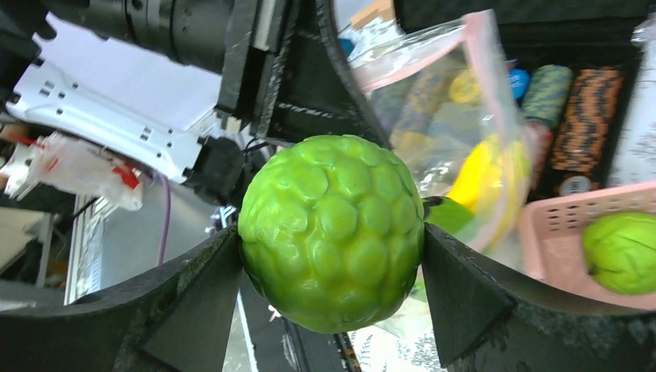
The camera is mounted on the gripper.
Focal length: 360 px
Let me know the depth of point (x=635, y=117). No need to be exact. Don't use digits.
Thirty-six centimetres.
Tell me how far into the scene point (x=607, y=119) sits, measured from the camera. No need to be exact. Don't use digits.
Thirty-four centimetres.
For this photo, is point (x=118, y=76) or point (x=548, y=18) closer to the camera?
Point (x=548, y=18).
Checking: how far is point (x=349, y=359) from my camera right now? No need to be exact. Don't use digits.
Forty-two centimetres.
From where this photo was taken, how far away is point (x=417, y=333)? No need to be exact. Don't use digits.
Thirty-nine centimetres.
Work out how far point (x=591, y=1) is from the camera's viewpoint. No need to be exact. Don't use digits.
Thirty-eight centimetres.
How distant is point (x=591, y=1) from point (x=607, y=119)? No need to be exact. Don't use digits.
Fourteen centimetres.
